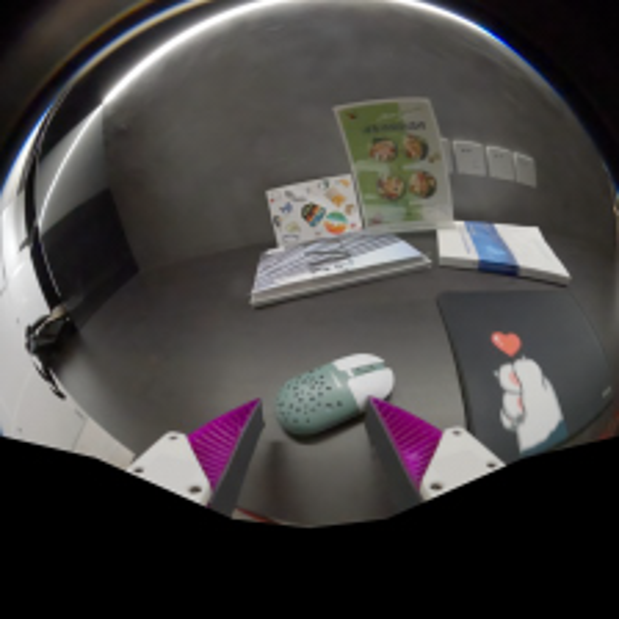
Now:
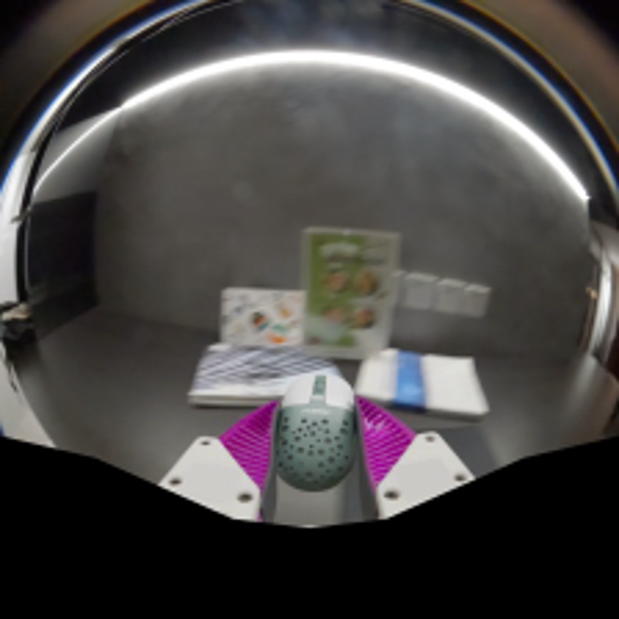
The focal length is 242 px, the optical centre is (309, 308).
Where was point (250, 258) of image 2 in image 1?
[285, 156]
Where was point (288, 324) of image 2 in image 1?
[344, 210]
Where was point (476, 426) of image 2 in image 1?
[564, 292]
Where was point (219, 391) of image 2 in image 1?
[285, 282]
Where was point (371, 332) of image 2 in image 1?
[435, 201]
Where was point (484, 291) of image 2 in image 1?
[530, 161]
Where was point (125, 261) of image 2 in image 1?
[156, 213]
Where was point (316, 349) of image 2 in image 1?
[381, 228]
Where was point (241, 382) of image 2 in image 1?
[307, 271]
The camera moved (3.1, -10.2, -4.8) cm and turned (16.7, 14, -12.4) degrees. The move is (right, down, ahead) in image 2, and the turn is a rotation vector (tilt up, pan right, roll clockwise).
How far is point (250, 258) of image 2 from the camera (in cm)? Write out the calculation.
In image 1: (285, 156)
Lens distortion: too large to triangulate
Depth ≈ 63.6 cm
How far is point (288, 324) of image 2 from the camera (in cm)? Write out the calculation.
In image 1: (344, 210)
Lens distortion: too large to triangulate
Depth ≈ 64.1 cm
